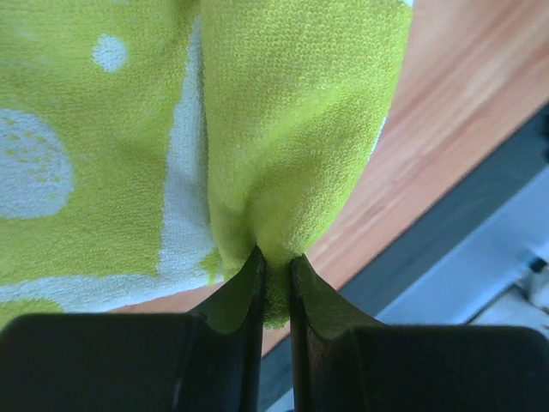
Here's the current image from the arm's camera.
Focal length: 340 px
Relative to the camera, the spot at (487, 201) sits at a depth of 13.3 inches.
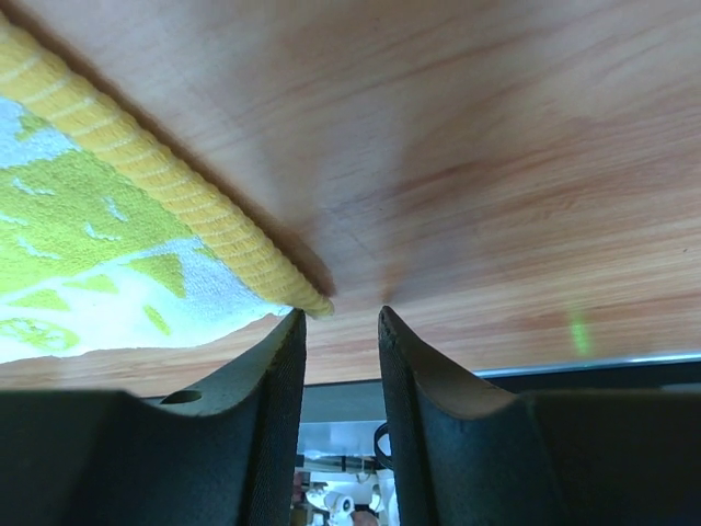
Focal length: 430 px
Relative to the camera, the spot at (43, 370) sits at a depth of 10.7 inches.
